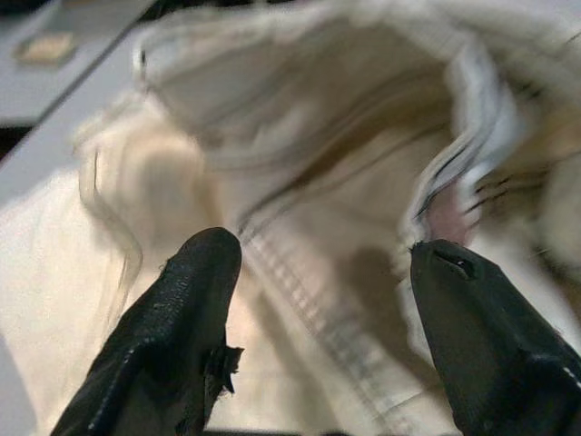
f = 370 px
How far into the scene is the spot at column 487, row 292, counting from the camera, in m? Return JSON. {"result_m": 0.069}
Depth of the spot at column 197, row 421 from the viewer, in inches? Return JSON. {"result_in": 2.8}
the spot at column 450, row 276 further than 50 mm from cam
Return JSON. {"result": true}
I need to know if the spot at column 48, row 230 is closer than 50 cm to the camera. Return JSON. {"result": true}
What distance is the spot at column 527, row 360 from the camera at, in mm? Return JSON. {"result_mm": 57}
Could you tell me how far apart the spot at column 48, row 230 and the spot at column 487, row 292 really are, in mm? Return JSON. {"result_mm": 298}
